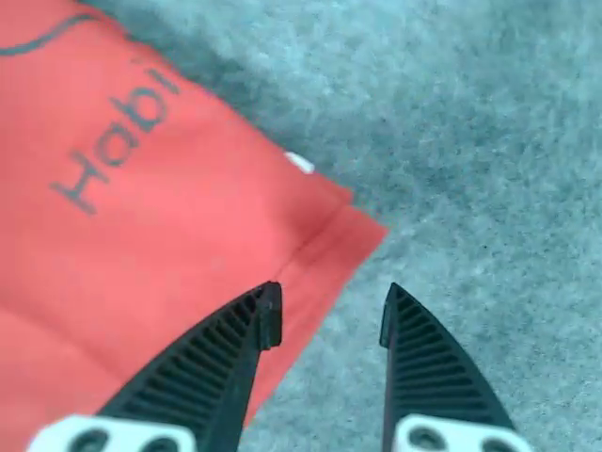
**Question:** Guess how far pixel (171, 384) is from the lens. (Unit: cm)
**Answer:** 8.3 centimetres.

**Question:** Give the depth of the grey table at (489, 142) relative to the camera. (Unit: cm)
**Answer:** 16.3 centimetres.

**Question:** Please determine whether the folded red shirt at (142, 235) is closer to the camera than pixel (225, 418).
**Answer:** No.

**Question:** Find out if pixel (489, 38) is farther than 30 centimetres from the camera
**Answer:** No.

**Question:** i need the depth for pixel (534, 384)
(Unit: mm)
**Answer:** 185 millimetres.

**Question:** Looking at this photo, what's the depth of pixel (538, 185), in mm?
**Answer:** 167 millimetres.

